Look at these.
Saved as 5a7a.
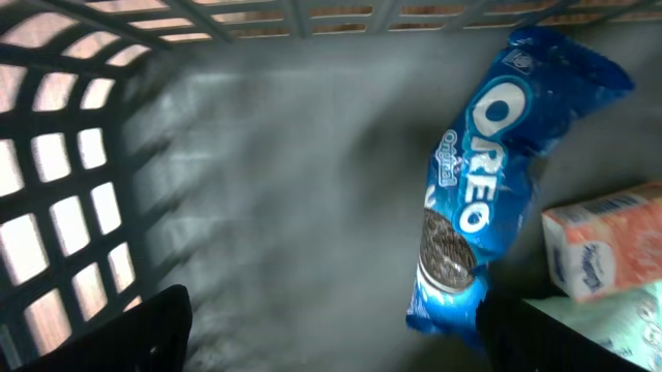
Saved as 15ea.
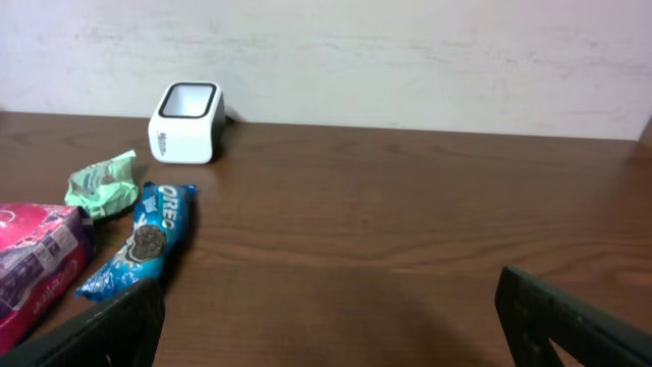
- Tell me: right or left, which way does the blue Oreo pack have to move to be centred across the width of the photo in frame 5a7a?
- Left
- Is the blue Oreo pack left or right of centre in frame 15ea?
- Left
